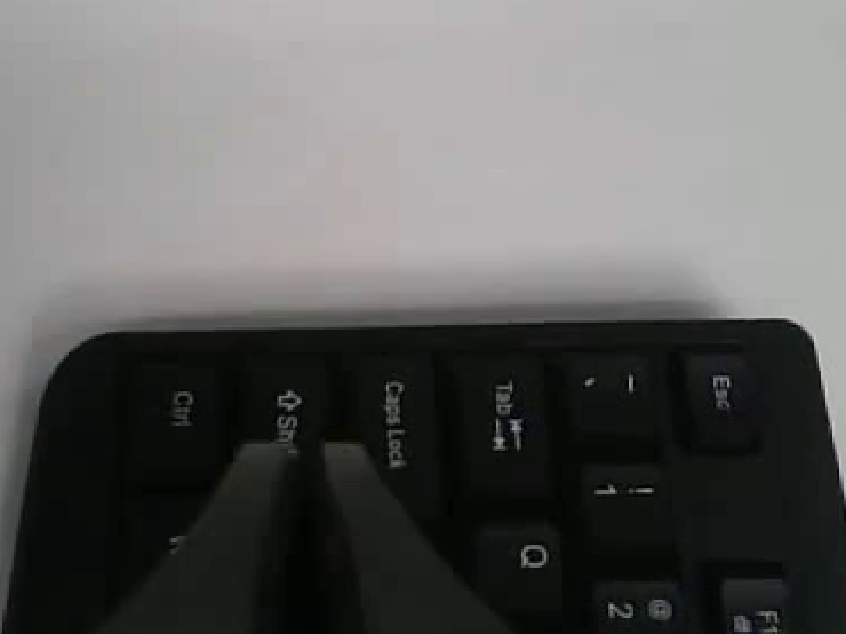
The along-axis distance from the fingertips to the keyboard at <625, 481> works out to 0.065 meters.
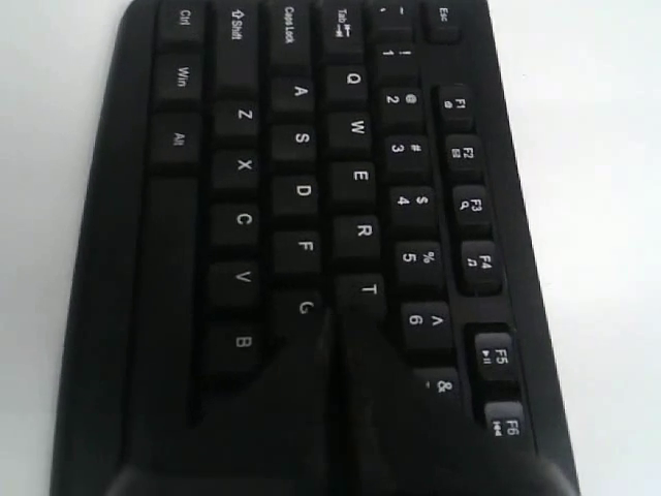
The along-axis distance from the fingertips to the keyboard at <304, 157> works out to 0.064 meters.
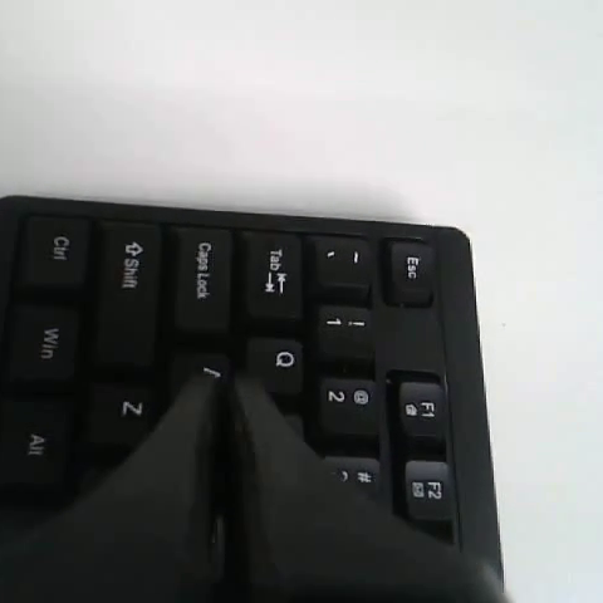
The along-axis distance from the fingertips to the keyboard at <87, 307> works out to 0.044 meters.
